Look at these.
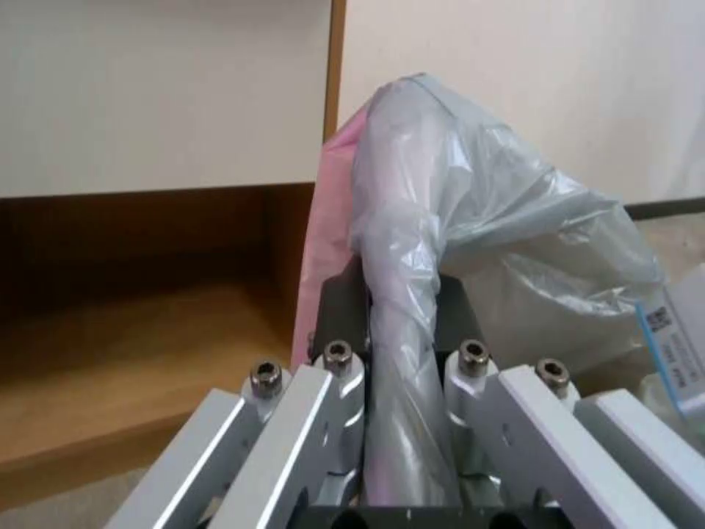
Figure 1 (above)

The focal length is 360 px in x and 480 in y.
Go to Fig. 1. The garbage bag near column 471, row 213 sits 4.9 inches from the camera.
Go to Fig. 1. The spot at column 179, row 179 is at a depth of 11.6 inches.
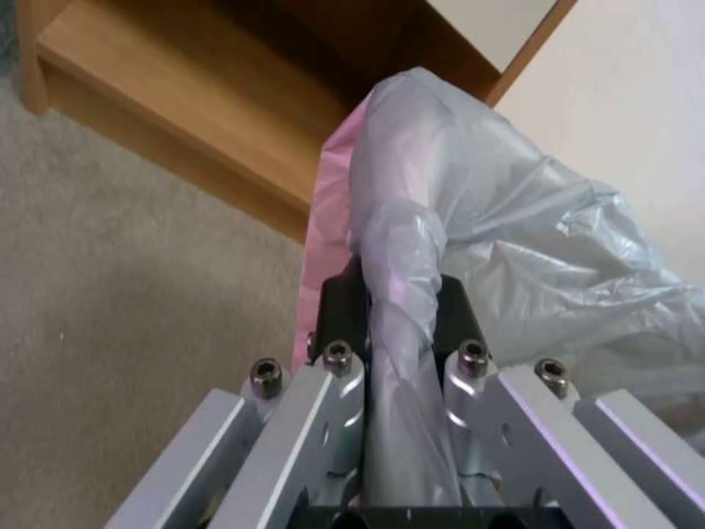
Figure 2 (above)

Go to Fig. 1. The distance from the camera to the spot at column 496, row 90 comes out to 30.9 inches.
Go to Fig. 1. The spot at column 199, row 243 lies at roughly 24.0 inches from the camera.
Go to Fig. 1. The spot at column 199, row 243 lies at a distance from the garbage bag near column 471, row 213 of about 22.5 inches.
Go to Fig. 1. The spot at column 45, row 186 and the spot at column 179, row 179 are 3.5 inches apart.
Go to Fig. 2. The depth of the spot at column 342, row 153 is 5.5 inches.
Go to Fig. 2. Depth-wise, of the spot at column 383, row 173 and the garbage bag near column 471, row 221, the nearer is the spot at column 383, row 173.
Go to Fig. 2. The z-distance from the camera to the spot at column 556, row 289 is 6.0 inches.
